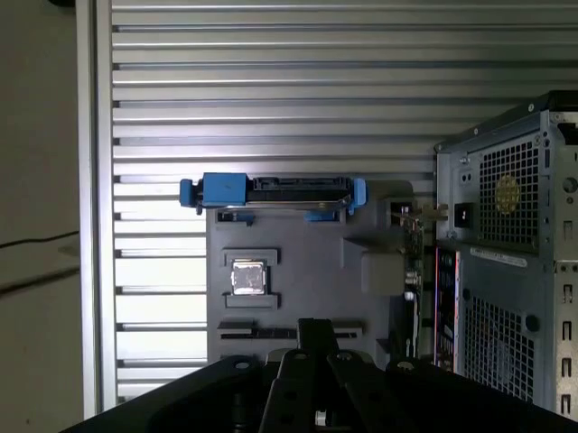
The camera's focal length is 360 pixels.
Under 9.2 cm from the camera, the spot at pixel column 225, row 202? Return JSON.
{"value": false}
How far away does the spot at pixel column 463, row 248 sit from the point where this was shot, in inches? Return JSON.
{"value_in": 12.4}
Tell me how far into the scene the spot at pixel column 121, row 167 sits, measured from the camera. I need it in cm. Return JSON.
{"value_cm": 37.6}
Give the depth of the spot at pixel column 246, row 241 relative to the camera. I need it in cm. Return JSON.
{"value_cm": 37.1}
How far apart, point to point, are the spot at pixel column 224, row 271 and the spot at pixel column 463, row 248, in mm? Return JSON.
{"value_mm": 230}
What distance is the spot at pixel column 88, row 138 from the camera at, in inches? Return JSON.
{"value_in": 14.7}
